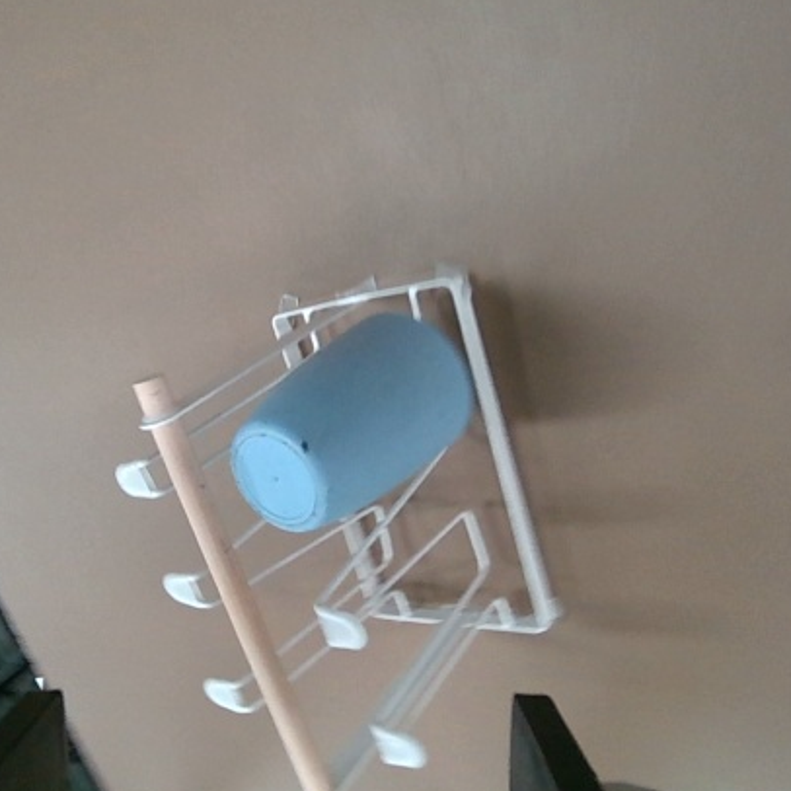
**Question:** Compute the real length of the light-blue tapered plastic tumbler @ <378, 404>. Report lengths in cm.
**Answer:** Approx. 11.8 centimeters

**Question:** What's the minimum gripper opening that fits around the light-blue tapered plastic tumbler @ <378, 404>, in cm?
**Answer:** Approx. 6.6 centimeters

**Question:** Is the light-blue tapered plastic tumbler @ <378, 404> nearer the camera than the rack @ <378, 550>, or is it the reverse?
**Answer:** The light-blue tapered plastic tumbler

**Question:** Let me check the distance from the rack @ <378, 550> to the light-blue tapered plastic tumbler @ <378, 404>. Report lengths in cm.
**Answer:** Approx. 23.6 centimeters

